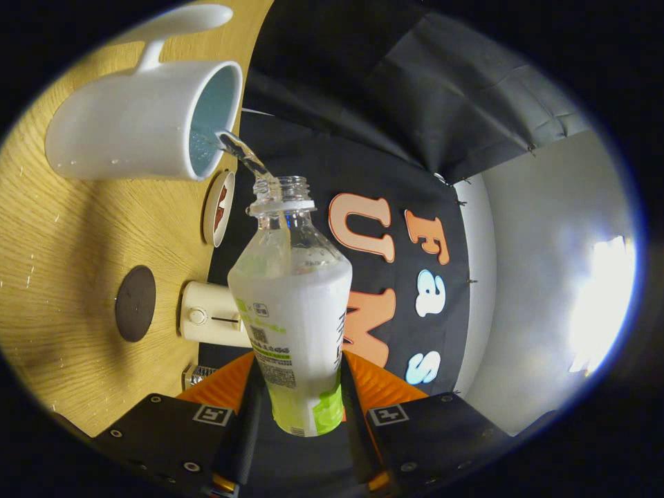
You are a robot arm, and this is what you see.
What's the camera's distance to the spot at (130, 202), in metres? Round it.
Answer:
about 0.14 metres
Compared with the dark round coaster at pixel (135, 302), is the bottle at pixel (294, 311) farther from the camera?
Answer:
no
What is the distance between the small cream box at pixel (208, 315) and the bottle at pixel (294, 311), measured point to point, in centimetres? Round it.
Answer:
about 31 centimetres
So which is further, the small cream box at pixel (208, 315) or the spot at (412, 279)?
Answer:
the spot at (412, 279)
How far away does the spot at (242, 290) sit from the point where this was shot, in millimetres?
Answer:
about 85 millimetres
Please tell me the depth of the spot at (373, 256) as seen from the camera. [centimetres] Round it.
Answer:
about 87 centimetres
